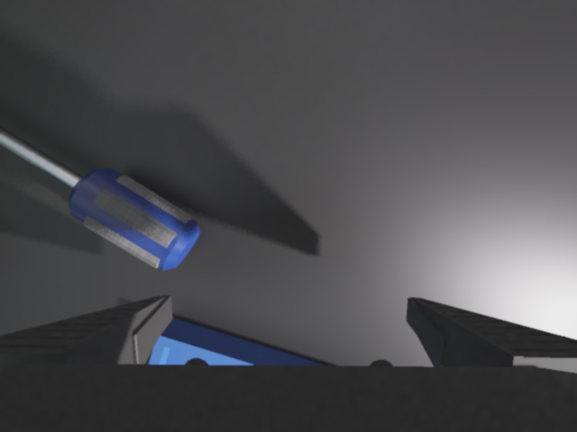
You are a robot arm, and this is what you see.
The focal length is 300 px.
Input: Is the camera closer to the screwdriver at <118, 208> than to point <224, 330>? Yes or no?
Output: Yes.
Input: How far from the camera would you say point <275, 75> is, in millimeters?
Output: Roughly 120 millimeters.
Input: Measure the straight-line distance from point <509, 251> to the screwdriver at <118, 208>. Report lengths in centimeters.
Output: The distance is about 16 centimeters.
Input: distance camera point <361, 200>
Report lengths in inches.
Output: Around 5 inches.
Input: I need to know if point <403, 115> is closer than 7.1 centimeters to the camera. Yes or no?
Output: No.
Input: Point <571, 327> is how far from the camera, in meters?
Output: Maybe 0.14 meters.
